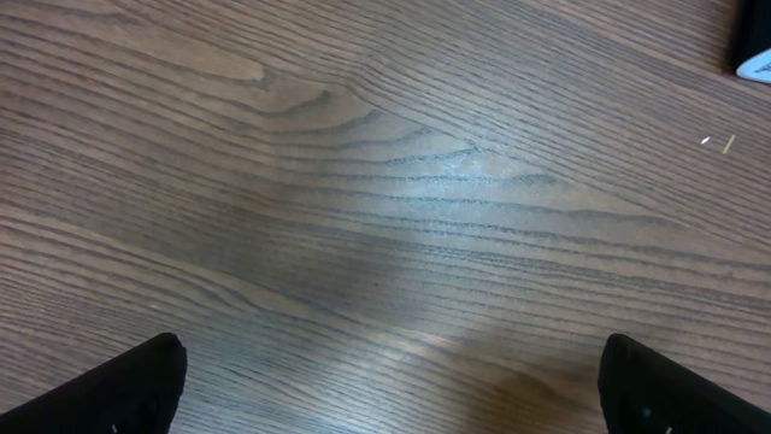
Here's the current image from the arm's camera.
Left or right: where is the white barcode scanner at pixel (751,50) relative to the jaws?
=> Right, no doubt.
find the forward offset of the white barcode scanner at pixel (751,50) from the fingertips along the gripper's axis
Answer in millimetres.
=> The white barcode scanner at pixel (751,50) is 183 mm ahead.
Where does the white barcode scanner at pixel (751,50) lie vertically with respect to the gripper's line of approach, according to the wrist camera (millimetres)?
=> A correction of 60 mm up.
